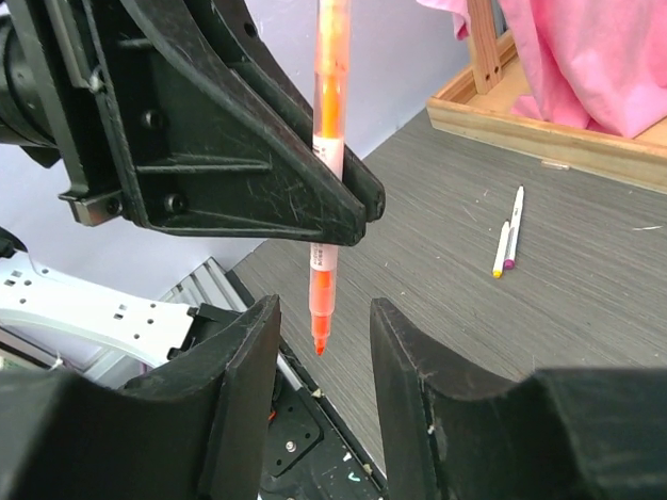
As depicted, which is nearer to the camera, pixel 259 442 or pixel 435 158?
pixel 259 442

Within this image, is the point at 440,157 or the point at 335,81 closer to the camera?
the point at 335,81

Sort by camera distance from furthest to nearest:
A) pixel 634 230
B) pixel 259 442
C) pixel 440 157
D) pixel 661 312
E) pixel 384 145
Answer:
pixel 384 145 → pixel 440 157 → pixel 634 230 → pixel 661 312 → pixel 259 442

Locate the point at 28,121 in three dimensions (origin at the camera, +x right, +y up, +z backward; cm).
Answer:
(-12.4, 5.2, -16.7)

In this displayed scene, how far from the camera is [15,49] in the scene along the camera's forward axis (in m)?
0.155

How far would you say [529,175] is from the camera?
1.820ft

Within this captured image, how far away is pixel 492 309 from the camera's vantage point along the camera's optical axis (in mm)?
455

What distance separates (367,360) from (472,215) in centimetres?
23.6

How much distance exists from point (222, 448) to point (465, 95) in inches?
28.62

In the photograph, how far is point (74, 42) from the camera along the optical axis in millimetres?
128

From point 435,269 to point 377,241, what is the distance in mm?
104

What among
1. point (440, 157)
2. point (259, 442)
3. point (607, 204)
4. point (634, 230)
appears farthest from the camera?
point (440, 157)

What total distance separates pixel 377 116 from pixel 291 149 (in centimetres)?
69.2

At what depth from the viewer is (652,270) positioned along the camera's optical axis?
1.346ft

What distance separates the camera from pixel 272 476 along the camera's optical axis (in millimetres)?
429

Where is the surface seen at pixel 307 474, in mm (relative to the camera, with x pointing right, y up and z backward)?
(-27, -229, -421)

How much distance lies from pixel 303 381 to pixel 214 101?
0.426 meters

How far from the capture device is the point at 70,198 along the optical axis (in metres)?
0.145

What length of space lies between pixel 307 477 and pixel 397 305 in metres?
0.215

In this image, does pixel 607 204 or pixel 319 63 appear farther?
pixel 607 204

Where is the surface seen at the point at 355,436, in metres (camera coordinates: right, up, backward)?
(0.023, -0.193, -0.430)

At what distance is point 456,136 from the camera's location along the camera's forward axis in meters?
0.671

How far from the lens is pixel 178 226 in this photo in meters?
0.152
